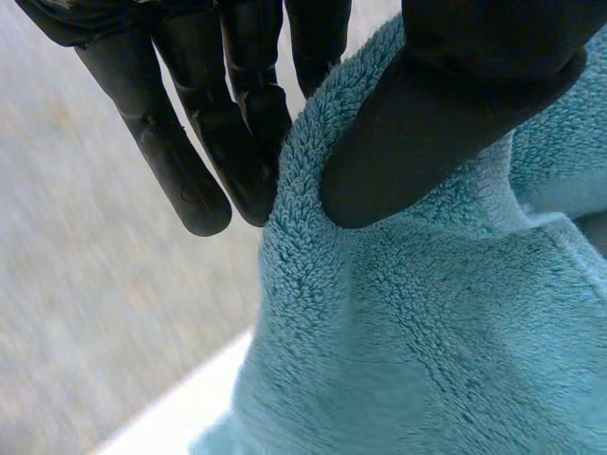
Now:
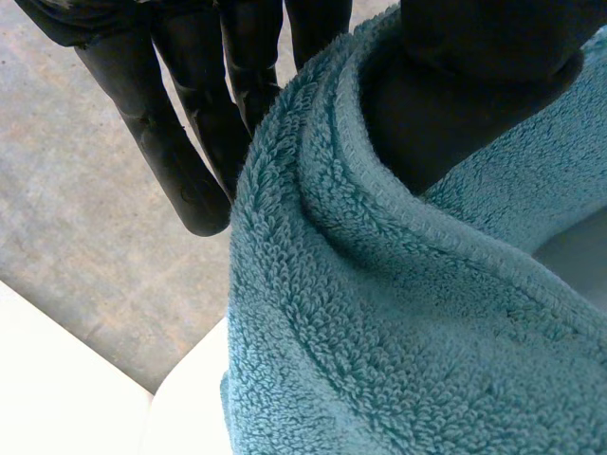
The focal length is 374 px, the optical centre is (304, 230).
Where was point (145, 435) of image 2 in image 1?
out of view
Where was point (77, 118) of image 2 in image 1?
[23, 163]
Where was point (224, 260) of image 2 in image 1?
[160, 341]
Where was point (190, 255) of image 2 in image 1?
[121, 331]
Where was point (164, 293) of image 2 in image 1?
[81, 373]
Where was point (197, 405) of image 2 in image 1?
out of view
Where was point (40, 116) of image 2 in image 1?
out of view
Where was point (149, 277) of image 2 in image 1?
[66, 352]
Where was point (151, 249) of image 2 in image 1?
[76, 320]
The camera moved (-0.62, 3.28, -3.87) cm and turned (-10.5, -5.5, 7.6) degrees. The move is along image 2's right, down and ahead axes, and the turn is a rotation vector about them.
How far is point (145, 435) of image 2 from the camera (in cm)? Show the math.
Match in image 1: out of view, so can't triangulate
Depth ≈ 49.4 cm
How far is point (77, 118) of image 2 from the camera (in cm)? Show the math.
Match in image 1: (23, 163)
Lens distortion: small
With the camera's turn undone = (23, 163) rotated by (10.5, 5.5, -7.6) degrees = (55, 132)
Parallax in x = 55 − 77 = -22 px
Pixels from centre = 55 − 304 = -249 px
Depth = (focal length × move right − pixels from centre × move ahead) / parallax = (374 × (-0.62) − (-249) × (-3.87)) / (-22) = (-231.88 − 963.63) / (-22) = -1195.51 / (-22) = 54.3 cm
